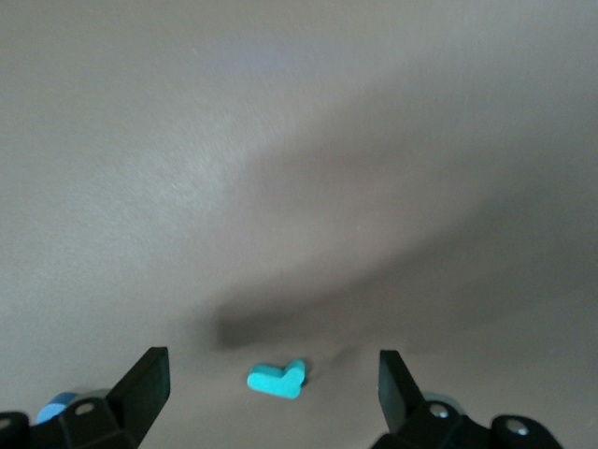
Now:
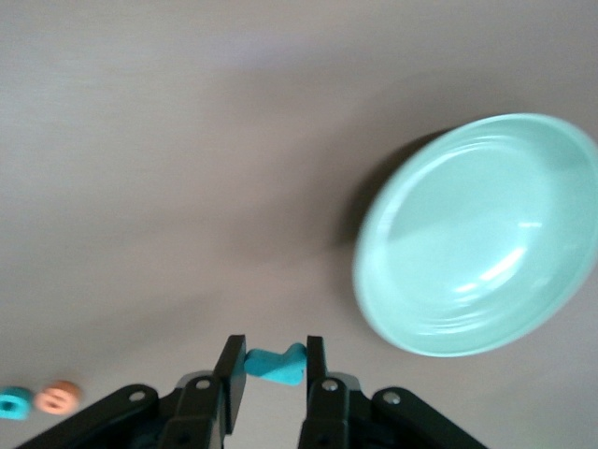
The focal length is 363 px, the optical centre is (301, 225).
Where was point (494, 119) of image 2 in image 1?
out of view
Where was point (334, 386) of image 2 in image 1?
on the gripper
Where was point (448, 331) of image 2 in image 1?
out of view
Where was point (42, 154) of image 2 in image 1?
[235, 138]
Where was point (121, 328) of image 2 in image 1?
[327, 405]
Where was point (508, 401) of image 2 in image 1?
out of view
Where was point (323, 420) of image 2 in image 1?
on the gripper
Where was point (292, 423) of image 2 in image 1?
out of view
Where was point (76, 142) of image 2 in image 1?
[279, 114]
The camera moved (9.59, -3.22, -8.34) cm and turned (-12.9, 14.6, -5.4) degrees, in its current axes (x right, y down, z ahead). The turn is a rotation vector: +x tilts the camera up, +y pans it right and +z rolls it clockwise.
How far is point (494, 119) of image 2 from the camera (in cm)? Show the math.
Same point in image 1: out of view, so can't triangulate
Depth by eye ≈ 23.1 cm
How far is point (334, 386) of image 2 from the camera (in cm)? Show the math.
Same point in image 1: it moves with the camera, so can't triangulate
Depth by eye ≈ 11.6 cm
